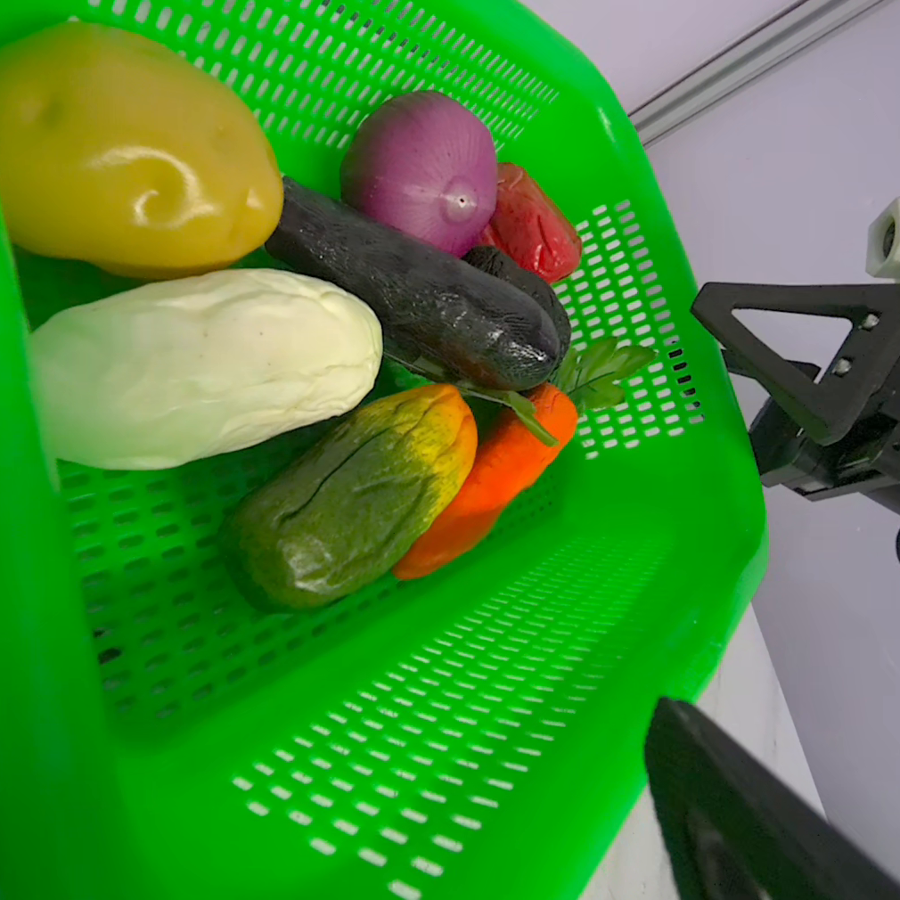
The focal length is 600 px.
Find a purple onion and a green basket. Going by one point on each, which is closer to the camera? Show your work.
Purple onion: pixel (421, 159), depth ≈ 25.3 cm
Green basket: pixel (373, 765), depth ≈ 15.9 cm
Depths: 15.9 < 25.3
Closer: green basket
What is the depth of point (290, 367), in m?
0.184
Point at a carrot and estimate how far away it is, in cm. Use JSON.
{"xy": [516, 456], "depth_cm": 27.8}
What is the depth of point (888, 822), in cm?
55.9
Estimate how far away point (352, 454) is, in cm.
19.9
